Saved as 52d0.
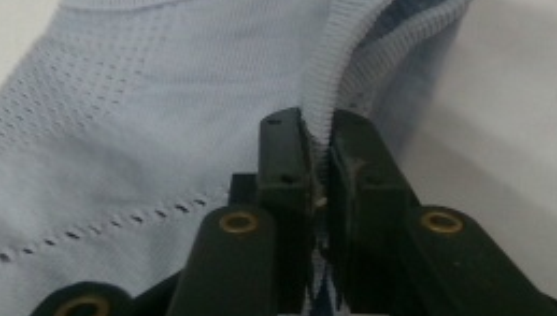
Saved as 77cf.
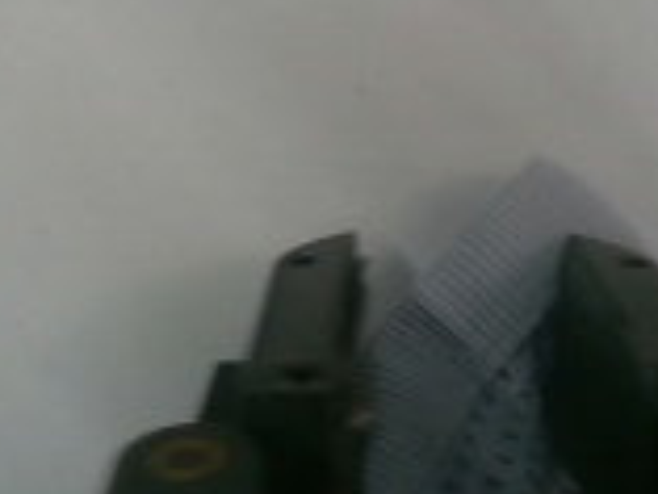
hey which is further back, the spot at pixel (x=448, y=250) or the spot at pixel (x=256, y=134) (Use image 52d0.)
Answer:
The spot at pixel (x=256, y=134)
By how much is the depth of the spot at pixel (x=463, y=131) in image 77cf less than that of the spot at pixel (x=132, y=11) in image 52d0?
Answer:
0.041 metres
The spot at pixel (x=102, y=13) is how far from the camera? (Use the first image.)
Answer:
Approx. 0.165 metres
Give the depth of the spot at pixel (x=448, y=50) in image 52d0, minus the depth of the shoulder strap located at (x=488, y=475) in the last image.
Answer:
0.041 metres
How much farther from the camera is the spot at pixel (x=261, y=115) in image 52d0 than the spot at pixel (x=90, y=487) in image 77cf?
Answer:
0.024 metres
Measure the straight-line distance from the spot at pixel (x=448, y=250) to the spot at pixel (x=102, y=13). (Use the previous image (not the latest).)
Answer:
Approx. 0.147 metres
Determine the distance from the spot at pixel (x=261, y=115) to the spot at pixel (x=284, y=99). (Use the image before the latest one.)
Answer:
Approx. 0.008 metres
